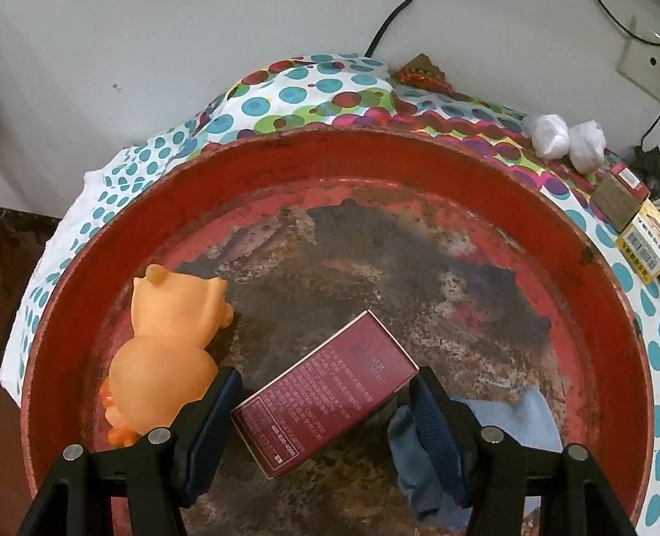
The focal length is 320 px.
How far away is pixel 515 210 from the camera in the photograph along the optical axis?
0.18 m

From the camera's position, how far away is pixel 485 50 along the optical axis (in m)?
0.27

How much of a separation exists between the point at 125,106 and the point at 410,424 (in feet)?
2.16

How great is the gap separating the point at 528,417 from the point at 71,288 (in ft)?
0.75

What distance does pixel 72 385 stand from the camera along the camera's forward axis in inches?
4.86

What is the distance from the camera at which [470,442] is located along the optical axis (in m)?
0.07

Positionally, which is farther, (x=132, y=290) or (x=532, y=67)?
(x=532, y=67)

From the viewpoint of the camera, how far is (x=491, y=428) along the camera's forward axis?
7.0 cm

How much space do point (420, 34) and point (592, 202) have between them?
0.833 feet

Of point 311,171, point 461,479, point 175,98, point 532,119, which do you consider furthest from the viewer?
point 175,98

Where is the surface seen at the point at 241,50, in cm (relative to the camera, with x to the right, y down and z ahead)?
(-11.7, -29.6, 34.6)

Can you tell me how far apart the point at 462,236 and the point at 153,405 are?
19.2cm

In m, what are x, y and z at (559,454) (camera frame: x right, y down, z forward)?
(0.064, 0.050, 0.059)

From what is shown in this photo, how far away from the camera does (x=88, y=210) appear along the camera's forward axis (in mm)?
431

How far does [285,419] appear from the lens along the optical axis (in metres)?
0.10

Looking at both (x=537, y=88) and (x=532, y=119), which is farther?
(x=537, y=88)

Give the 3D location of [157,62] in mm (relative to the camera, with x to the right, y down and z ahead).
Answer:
(-269, -332, 371)

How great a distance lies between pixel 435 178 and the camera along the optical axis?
202 mm

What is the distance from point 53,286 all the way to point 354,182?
1.257 ft

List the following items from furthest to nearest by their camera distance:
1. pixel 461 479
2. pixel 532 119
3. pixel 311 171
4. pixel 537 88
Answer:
pixel 537 88, pixel 532 119, pixel 311 171, pixel 461 479

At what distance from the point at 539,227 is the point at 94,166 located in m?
0.90

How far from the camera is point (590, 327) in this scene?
0.14 m
